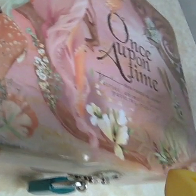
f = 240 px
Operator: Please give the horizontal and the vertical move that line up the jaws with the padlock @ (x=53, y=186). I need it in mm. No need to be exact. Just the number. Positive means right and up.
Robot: [-17, -47]
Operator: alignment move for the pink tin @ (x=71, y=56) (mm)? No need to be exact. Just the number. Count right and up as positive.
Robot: [-5, +33]
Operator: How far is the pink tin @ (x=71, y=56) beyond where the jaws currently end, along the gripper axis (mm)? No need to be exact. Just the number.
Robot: 60
